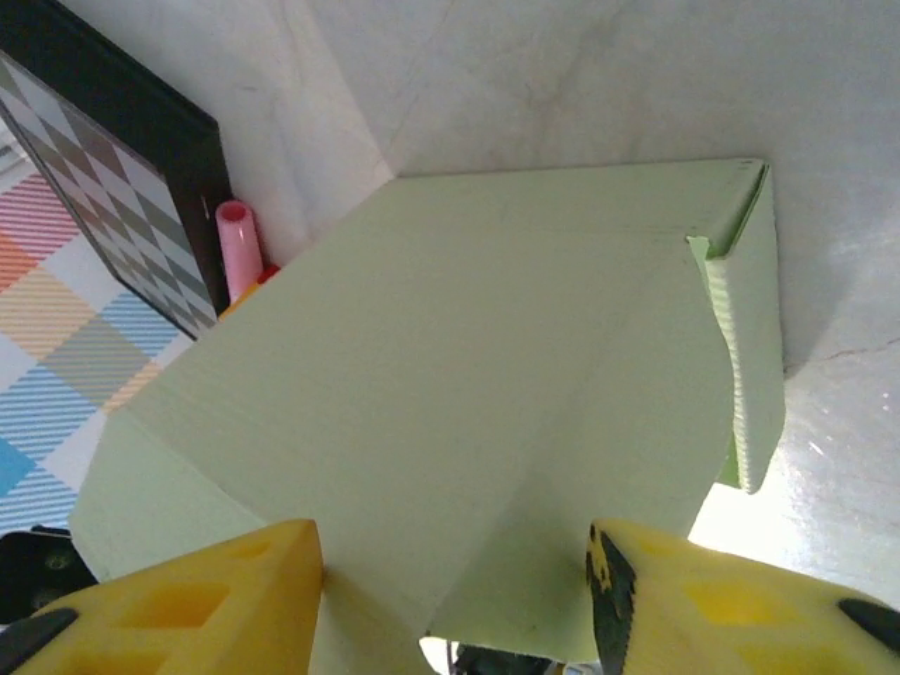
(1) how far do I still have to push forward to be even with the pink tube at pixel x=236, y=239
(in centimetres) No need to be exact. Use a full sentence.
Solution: The approach depth from the fingertips to the pink tube at pixel x=236, y=239 is about 29 centimetres.
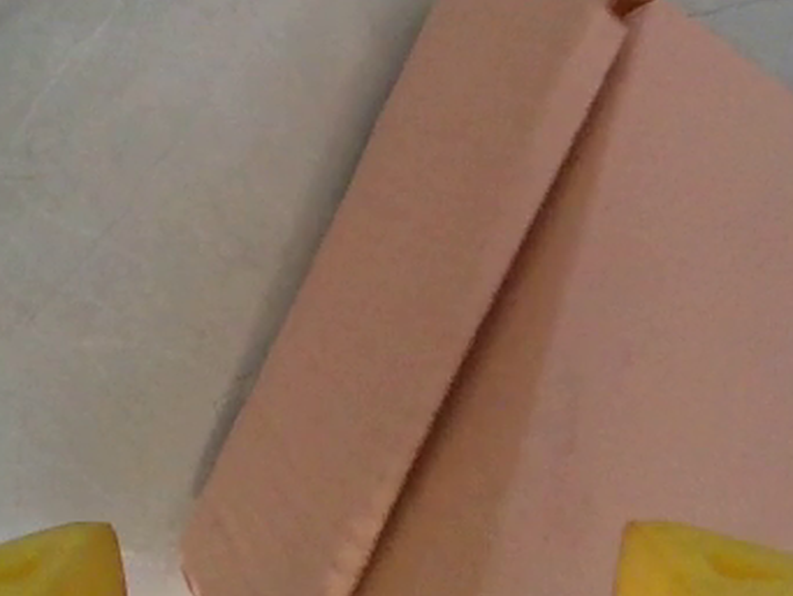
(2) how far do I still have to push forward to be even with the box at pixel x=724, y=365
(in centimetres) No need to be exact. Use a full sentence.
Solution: The approach depth from the fingertips to the box at pixel x=724, y=365 is about 3 centimetres.
